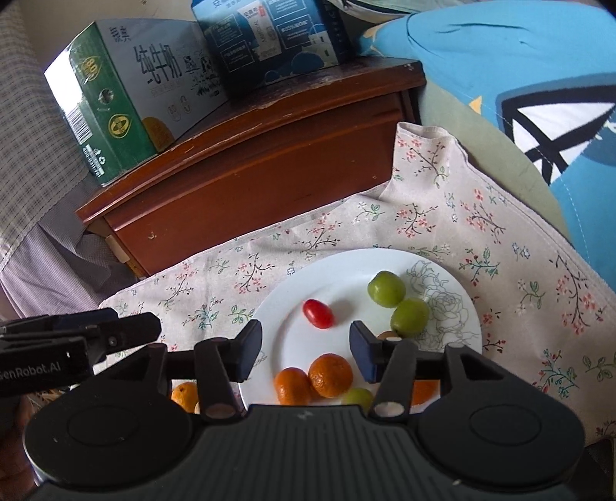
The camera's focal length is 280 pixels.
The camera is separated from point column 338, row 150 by 12.7 inches.
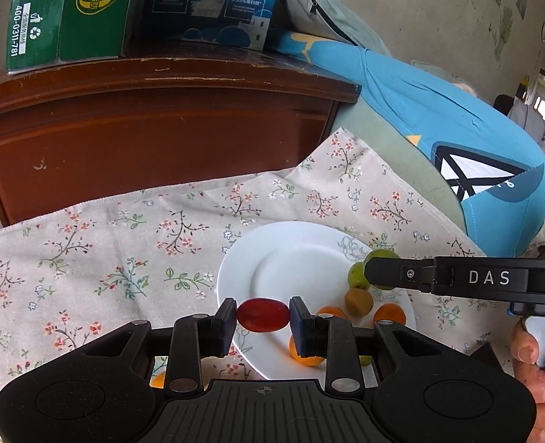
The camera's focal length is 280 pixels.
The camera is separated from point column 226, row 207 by 13.1 inches.
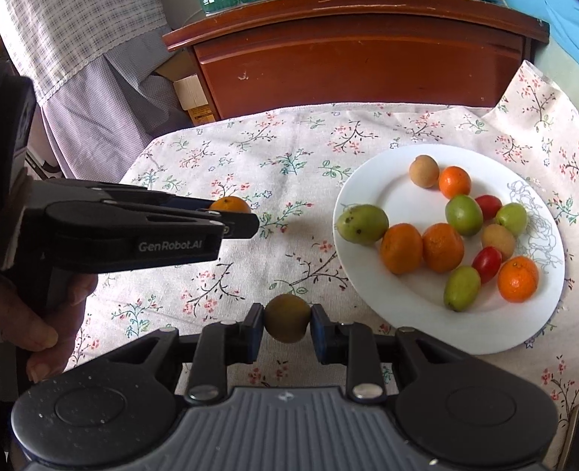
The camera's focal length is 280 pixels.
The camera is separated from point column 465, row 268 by 6.1 inches.
